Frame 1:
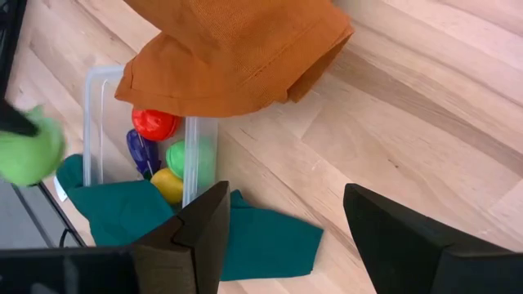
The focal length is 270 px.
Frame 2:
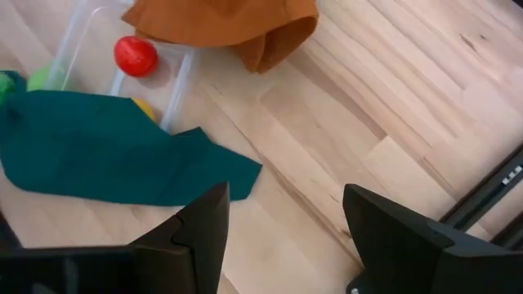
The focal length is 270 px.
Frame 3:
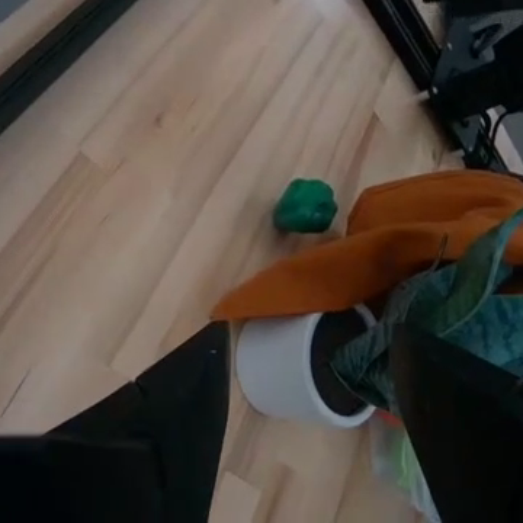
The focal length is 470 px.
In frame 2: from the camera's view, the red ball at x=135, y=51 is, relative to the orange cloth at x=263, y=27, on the left.
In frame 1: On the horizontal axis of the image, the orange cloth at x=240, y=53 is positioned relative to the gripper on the left.
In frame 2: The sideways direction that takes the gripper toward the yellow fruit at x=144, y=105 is left.
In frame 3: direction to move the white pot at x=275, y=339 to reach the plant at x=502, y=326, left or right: right
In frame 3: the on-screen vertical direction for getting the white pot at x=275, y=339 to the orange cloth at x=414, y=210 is up
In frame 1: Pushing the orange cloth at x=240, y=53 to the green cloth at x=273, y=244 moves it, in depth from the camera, farther
